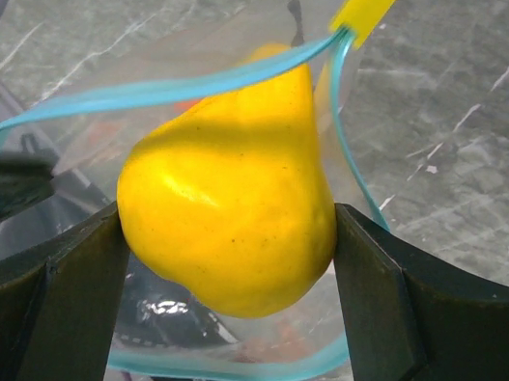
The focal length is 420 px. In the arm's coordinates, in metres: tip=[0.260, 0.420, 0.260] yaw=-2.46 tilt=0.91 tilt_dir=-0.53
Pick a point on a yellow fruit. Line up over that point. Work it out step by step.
Yellow fruit: at (227, 204)
Where the gripper would land: (234, 209)
Error right in the image ≈ 0.015 m
Error up in the image ≈ 0.007 m
Image right, in the arm's axes = (cos(yaw), sin(yaw)) = (cos(-2.46), sin(-2.46)) = (-0.777, -0.630)
Image up, in the arm's axes = (-sin(yaw), cos(yaw)) = (0.630, -0.777)
Move = error right × image right + error up × image up = 0.015 × (-0.777, -0.630) + 0.007 × (0.630, -0.777) = (-0.007, -0.015) m
Goal = tip + move = (0.260, 0.420) + (-0.007, -0.015) = (0.253, 0.405) m
Distance to move = √((-0.007)² + (-0.015)²) = 0.017 m
Lined up before the move (within 0.02 m)? 0.017 < 0.02, so yes
